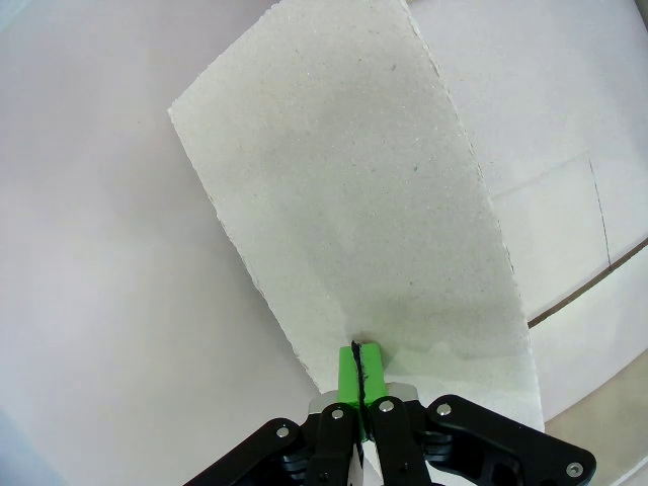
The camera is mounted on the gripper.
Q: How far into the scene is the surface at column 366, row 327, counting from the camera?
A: 5.9 in
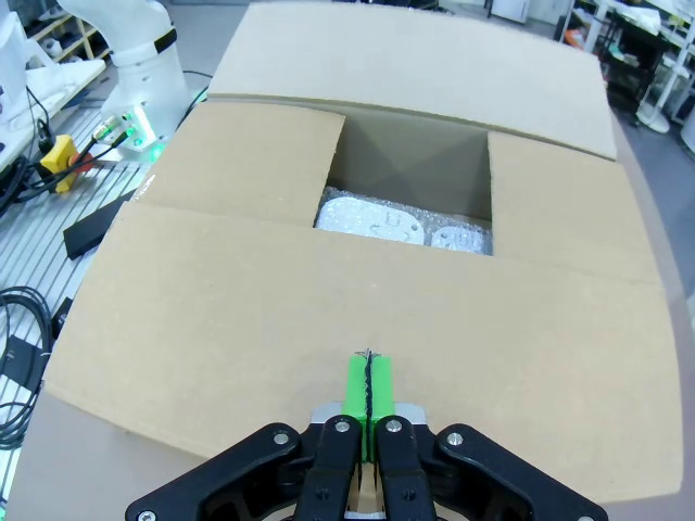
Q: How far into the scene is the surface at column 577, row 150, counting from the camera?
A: 10.3 in
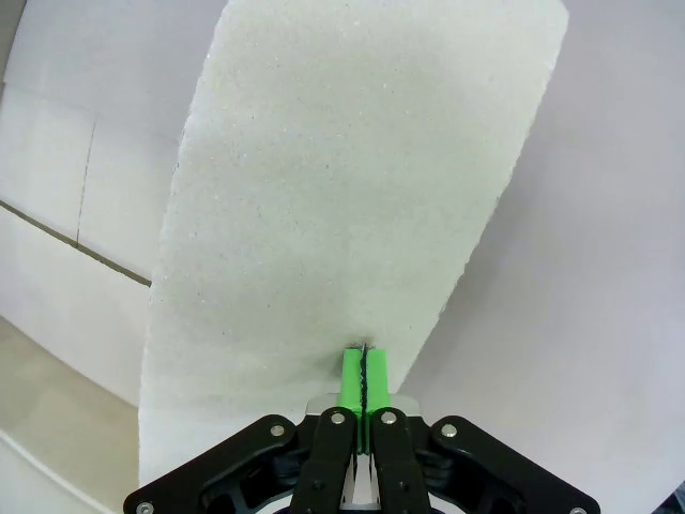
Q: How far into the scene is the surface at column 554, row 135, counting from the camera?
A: 6.8 in
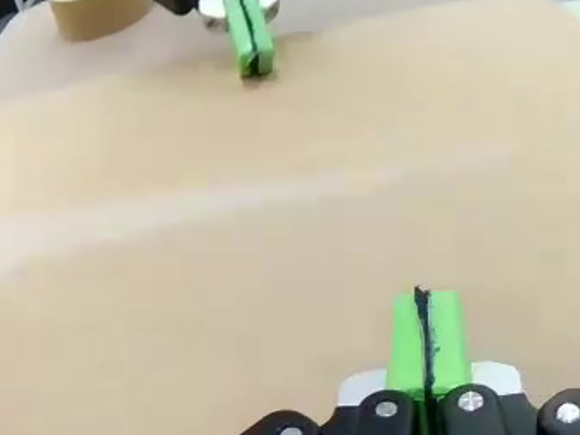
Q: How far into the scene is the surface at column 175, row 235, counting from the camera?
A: 8.0 in
